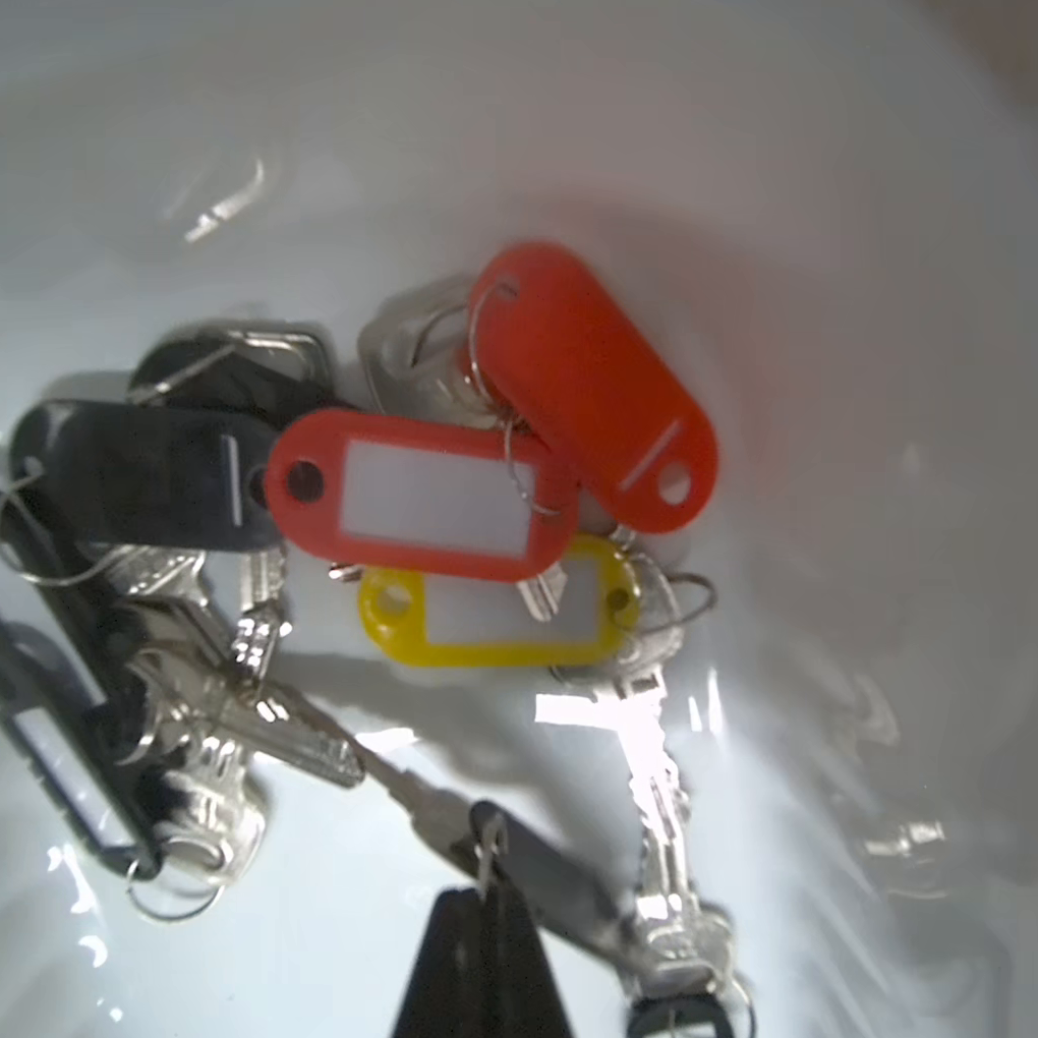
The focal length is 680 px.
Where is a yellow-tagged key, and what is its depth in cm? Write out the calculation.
Pixel: (434, 618)
Endpoints: (369, 634), (637, 590)
Size in the image = √((637 − 369)² + (634 − 590)²) = 272 px
True size ≈ 4.6 cm
Distance from the camera = focal length × true size / size in the image = 680 × 4.6 / 272 = 11.5 cm
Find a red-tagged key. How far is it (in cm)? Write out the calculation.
Pixel: (386, 491)
Endpoints: (267, 475), (577, 519)
Size in the image = √((577 − 267)² + (519 − 475)²) = 313 px
True size ≈ 4.9 cm
Distance from the camera = focal length × true size / size in the image = 680 × 4.9 / 313 = 10.6 cm
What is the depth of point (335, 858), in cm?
13.4
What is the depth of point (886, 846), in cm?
13.5
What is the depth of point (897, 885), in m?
0.137
